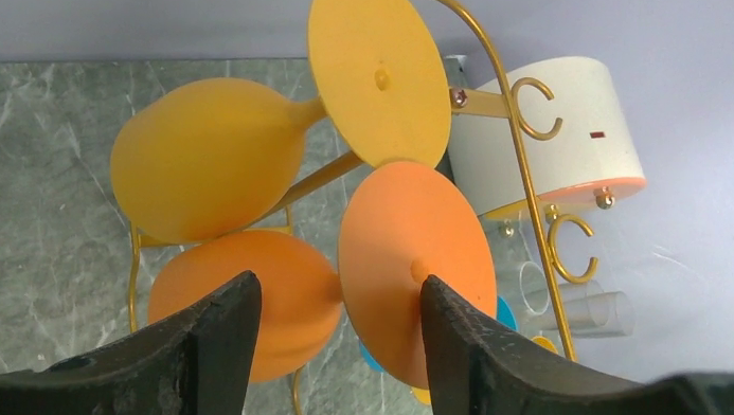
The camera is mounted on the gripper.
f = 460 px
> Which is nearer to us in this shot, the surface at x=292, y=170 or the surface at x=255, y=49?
The surface at x=292, y=170
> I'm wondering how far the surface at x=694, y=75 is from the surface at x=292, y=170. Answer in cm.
68.3 centimetres
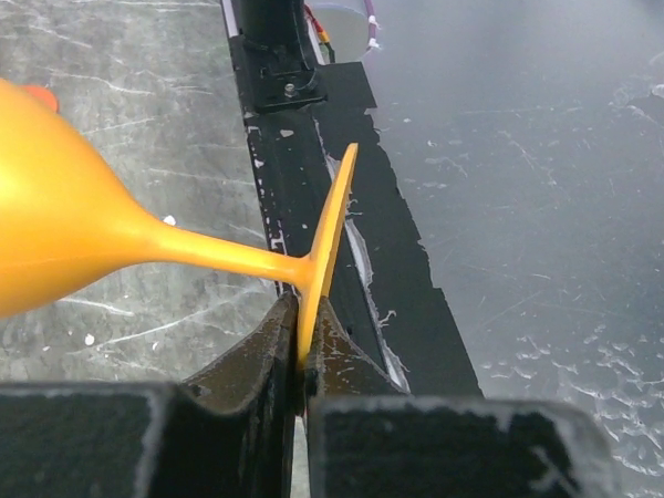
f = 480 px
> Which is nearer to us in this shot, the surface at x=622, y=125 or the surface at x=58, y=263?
The surface at x=58, y=263
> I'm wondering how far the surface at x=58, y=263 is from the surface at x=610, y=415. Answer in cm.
32.7 centimetres
